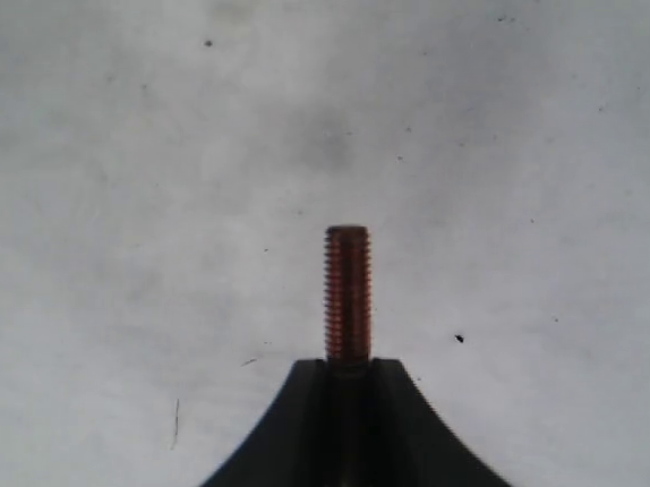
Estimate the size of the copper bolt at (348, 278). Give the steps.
Actual span ≈ 2.7 cm
Edges: (348, 225), (348, 361)
Apparent span = 361 − 225 = 136 px
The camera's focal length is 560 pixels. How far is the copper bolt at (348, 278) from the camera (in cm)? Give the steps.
Depth = focal length × actual span ÷ apparent span = 560 × 2.7 ÷ 136 = 11.1 cm
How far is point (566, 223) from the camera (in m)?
0.244
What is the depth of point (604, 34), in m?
0.231
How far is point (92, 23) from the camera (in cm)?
20.8
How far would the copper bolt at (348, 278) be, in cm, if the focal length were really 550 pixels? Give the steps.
Depth = focal length × actual span ÷ apparent span = 550 × 2.7 ÷ 136 = 10.9 cm
